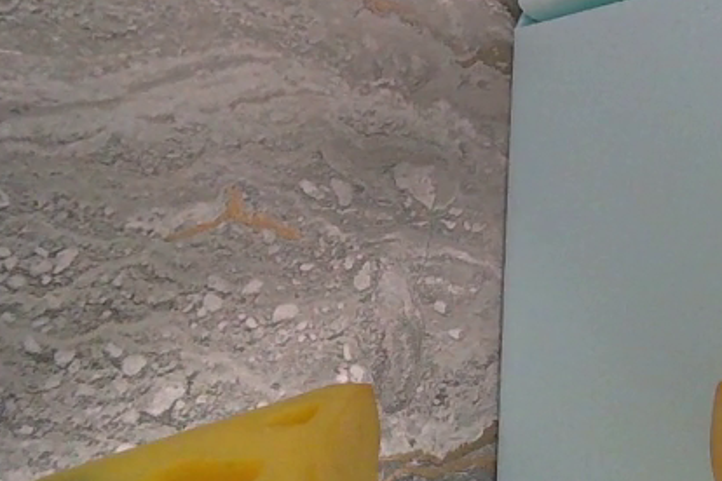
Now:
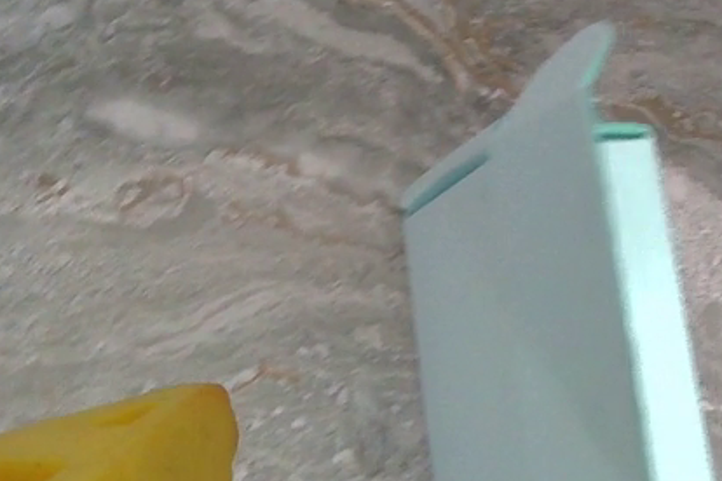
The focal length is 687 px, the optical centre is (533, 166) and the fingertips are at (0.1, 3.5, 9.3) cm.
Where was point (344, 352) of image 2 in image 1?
[377, 203]
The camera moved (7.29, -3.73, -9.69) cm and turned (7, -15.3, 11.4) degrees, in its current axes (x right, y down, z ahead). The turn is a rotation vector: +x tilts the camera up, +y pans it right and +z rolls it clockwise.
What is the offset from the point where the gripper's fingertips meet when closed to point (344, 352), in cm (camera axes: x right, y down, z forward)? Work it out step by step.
In image 1: (377, 203)
Lens distortion: small
Corrected for the turn = (377, 203) rotated by (-7, 15.3, -11.4) degrees = (580, 298)
Parallax in x = 580 - 344 = 236 px
Pixels from centre = 580 - 533 = 47 px
Depth = (focal length × move right - pixels from centre × move ahead) / parallax = (687 × 7.29 - 47 × (-9.69)) / 236 = (5008.23 - (-455.43)) / 236 = 5463.66 / 236 = 23.2 cm
Right of the camera = (x - centre x) × depth / focal length = (344 - 533) × 23.2 / 687 = -6.4 cm
Down from the camera = (y - centre y) × depth / focal length = (352 - 166) × 23.2 / 687 = 6.3 cm
Offset = (right, down, depth) - fingertips = (-6.4, 6.3, 23.2) - (0.1, 3.5, 9.3) = (-6.5, 2.8, 13.9) cm
Is that point where the fingertips would close? no
